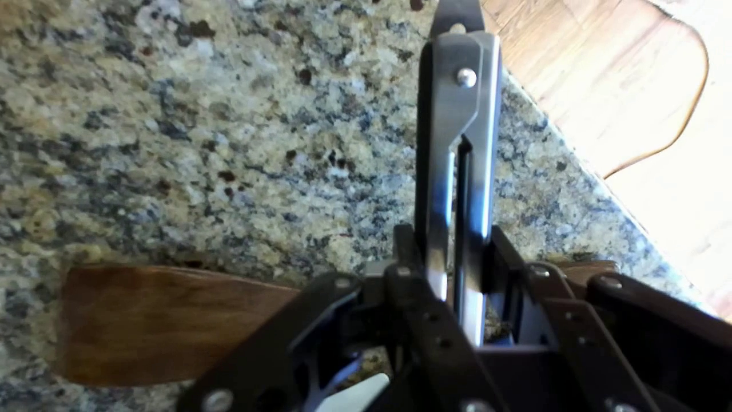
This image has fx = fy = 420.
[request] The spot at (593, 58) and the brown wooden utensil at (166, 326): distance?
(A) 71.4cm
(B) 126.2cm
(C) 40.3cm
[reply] (B) 126.2cm
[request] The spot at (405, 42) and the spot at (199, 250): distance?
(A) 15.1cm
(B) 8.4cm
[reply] (A) 15.1cm
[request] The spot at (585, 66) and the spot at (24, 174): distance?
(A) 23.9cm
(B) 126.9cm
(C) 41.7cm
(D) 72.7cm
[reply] (B) 126.9cm
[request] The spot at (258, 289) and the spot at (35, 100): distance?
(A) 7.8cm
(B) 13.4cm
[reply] (B) 13.4cm
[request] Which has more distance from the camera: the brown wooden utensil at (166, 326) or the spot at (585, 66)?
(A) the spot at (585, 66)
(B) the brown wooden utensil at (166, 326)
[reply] (A) the spot at (585, 66)
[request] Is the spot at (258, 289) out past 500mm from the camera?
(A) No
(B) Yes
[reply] (A) No
